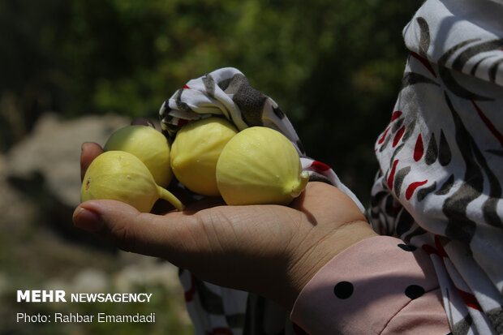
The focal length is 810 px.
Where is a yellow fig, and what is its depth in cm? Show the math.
Pixel: (123, 182)
Edges: (87, 170), (182, 204)
Size in pixels = √((182 - 87)² + (204 - 170)²) = 101 px
Real size ≈ 5.6 cm
Distance from the camera = focal length · real size / size in pixels = 810 · 5.6 / 101 = 44.9 cm
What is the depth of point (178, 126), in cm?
48.5
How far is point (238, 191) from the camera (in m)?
0.439
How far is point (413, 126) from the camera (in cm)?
41.7
